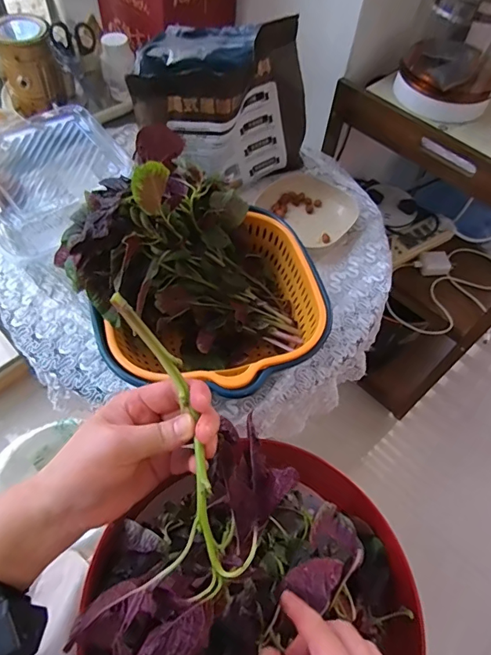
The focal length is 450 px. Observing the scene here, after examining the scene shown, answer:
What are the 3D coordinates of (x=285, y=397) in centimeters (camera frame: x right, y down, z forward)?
(4.7, 8.3, 53.5)

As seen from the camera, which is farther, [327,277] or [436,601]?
[436,601]

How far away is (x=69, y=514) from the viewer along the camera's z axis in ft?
0.975

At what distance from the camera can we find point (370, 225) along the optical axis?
703 millimetres

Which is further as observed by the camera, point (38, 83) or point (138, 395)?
point (38, 83)

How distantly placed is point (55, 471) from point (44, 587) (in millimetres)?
262

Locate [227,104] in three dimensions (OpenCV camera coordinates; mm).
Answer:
(-23, -291, 587)

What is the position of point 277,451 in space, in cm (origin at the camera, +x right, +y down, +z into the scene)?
(3.6, 14.0, 50.8)

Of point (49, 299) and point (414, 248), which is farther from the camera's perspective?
point (414, 248)

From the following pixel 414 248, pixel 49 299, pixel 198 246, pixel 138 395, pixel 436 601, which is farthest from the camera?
pixel 436 601

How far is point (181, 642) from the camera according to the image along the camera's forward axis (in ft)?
0.863

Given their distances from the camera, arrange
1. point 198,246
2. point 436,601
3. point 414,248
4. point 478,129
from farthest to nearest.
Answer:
point 436,601 > point 414,248 > point 478,129 > point 198,246

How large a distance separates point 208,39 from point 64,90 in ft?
1.047

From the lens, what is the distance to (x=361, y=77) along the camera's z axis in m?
0.734

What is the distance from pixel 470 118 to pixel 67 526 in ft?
2.523

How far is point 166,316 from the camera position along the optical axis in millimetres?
508

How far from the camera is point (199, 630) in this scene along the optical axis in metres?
0.268

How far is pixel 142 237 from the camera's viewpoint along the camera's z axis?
18.42 inches

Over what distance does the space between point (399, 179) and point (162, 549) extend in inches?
39.09

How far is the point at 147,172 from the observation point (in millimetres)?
420

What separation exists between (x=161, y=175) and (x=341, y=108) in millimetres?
434

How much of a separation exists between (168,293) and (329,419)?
30.77 inches

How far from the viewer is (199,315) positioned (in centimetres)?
53.0
